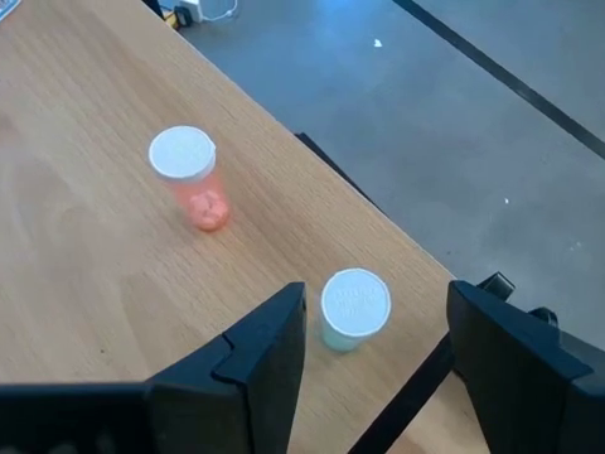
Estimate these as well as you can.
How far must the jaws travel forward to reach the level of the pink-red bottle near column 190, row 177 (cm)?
7.0 cm
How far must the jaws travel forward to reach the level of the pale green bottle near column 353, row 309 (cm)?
3.6 cm
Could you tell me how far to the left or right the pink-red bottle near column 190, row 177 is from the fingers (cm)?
7.5 cm to the left
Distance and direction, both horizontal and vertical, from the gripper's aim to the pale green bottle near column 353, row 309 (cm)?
0.8 cm to the left and 2.6 cm down
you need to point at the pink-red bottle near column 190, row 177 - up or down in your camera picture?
up
